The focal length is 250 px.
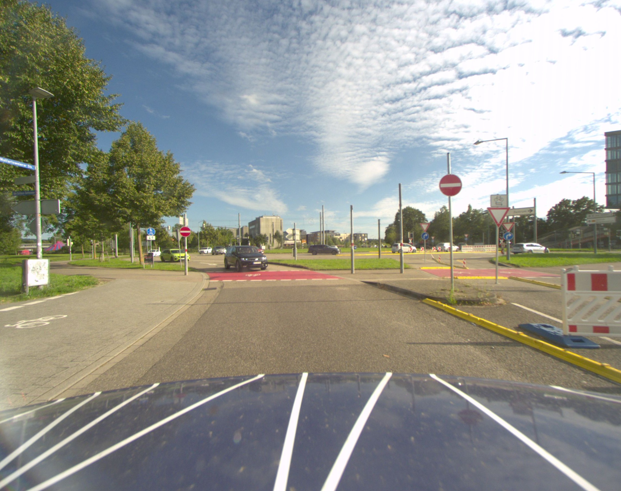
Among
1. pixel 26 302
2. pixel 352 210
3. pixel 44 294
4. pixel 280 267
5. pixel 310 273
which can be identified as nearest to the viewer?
pixel 26 302

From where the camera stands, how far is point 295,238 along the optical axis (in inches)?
867

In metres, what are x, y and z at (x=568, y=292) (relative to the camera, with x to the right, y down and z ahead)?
(3.70, 0.68, 3.62)

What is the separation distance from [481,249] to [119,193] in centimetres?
4582

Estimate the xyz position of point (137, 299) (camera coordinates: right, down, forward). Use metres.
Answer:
(-5.80, 1.80, 8.13)

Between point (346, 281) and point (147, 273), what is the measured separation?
1287 centimetres

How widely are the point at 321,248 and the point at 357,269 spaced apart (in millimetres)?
19146

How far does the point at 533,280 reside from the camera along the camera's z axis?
427 inches

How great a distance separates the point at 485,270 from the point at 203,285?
52.2ft

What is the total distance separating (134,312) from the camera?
640cm

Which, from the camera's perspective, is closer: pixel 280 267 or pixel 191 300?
pixel 191 300

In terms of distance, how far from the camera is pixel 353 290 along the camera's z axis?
8.85 m

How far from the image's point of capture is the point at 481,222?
2740 inches

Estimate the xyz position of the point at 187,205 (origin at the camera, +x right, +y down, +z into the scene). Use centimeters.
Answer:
(-1076, -347, 2147)

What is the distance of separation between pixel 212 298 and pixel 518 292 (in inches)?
394

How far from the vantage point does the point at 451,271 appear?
1417 centimetres

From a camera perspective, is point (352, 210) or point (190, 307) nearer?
point (190, 307)

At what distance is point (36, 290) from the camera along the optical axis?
8504mm

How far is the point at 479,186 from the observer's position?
628 cm

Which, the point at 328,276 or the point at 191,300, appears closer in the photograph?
the point at 191,300

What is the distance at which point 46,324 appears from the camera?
5.42 m

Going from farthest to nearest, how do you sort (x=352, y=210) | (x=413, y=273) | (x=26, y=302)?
(x=413, y=273), (x=352, y=210), (x=26, y=302)

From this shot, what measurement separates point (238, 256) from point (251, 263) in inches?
58.3
